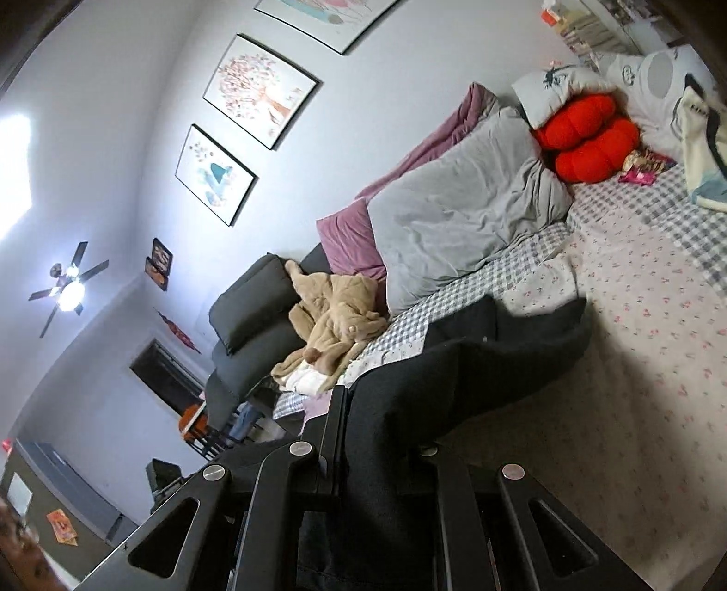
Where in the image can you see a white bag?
[705, 148]

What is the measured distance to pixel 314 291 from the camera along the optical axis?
1549 mm

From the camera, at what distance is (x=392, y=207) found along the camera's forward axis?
1129 millimetres

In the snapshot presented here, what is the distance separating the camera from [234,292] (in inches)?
67.31

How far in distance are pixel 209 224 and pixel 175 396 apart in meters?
2.922

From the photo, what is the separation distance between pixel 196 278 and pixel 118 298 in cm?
163.8

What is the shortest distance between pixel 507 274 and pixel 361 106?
3.359 ft

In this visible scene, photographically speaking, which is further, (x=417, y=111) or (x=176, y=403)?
(x=176, y=403)

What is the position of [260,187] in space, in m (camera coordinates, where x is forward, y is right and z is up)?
(1.590, -0.628, 0.675)

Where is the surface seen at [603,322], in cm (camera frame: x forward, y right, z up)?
(37.5, 42.8, -3.6)

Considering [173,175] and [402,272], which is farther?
[173,175]

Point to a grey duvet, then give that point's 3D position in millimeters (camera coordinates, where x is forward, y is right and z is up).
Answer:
(460, 218), at (956, 343, 281)

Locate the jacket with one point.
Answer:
[478,366]

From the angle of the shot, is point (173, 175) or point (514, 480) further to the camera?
point (173, 175)

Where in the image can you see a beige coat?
[335, 329]

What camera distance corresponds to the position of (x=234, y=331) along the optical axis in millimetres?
1580

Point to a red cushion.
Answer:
(589, 139)

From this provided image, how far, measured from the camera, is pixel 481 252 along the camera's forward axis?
874 mm

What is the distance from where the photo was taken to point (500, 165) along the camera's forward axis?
33.71 inches

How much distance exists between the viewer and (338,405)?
97 millimetres

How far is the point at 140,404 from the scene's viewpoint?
9.523ft

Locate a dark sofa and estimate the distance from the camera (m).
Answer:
[252, 310], 1.627 m

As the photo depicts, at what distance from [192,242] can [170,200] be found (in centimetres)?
42.8
